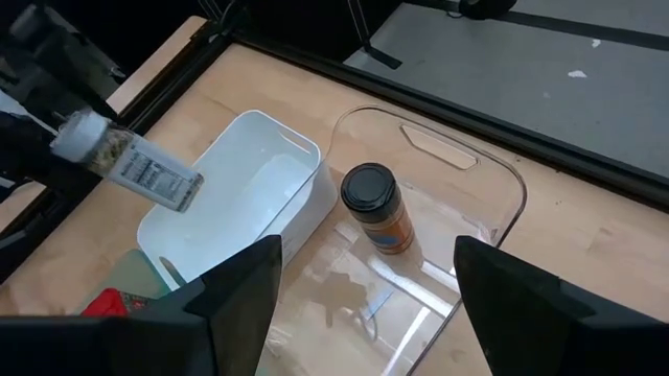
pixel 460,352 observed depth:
28.9 centimetres
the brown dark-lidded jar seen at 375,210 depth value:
26.0 centimetres
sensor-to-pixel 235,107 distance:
53.8 centimetres
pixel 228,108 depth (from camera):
54.4 centimetres
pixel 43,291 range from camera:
49.2 centimetres
